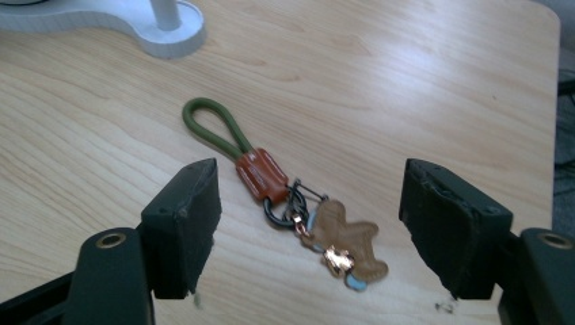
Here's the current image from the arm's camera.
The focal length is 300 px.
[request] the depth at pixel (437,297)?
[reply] Roughly 17.8 centimetres
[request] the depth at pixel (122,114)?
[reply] Roughly 22.0 centimetres
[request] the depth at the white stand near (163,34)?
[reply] Roughly 24.4 centimetres
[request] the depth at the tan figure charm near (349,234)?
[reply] Roughly 18.6 centimetres
